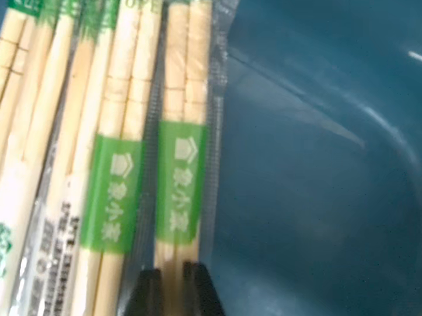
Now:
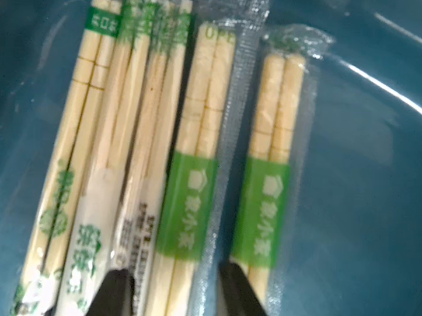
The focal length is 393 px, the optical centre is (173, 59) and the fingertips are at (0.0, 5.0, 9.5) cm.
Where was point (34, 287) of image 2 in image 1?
out of view
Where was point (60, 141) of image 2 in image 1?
out of view
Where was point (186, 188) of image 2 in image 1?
[109, 174]
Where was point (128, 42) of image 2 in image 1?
[49, 23]
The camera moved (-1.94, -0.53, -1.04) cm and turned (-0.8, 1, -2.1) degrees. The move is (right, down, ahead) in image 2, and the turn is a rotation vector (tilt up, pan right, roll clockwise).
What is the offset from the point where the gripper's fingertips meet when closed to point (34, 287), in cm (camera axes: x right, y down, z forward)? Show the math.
Match in image 1: out of view, so can't triangulate
Depth ≈ 10.6 cm
Right of the camera ≈ -3.7 cm
Down from the camera ≈ 5.8 cm
From the fingertips = (right, down, depth) - fingertips = (-3.7, 5.8, 10.6) - (0.0, 5.0, 9.5) = (-3.7, 0.8, 1.1) cm
Is that point where the fingertips would close? maybe
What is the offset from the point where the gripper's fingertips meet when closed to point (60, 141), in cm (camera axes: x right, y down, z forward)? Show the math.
Match in image 1: out of view, so can't triangulate
Depth ≈ 10.9 cm
Right of the camera ≈ -3.1 cm
Down from the camera ≈ 2.1 cm
From the fingertips = (right, down, depth) - fingertips = (-3.1, 2.1, 10.9) - (0.0, 5.0, 9.5) = (-3.1, -2.9, 1.4) cm
Is that point where the fingertips would close? no
